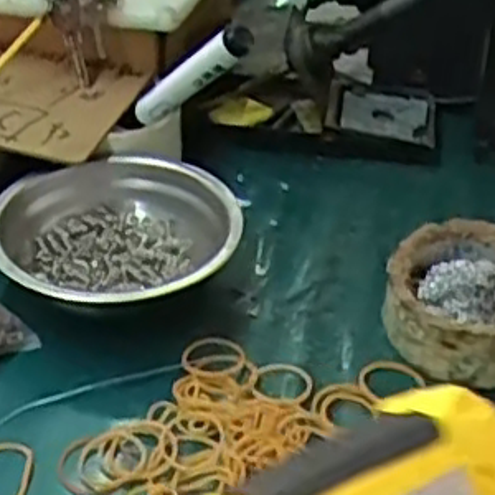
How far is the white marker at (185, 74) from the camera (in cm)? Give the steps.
Opposite edges: (137, 122), (249, 30)
True size across the line of sight ≈ 8.4 cm
Apparent size = √((249 - 137)² + (122 - 30)²) = 145 px
Focal length ≈ 930 px
Depth = focal length · true size / apparent size = 930 · 8.4 / 145 = 53.9 cm
